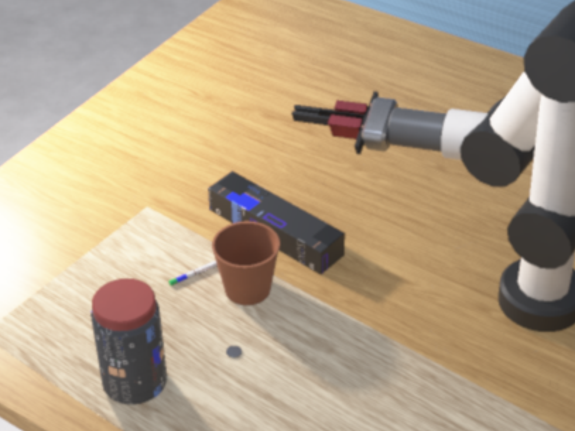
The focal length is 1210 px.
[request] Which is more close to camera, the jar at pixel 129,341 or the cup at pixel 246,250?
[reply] jar
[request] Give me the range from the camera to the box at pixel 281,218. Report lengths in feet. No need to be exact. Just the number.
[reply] 5
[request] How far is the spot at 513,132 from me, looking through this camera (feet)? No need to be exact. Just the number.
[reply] 5
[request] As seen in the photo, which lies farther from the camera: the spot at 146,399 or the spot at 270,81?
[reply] spot at 270,81
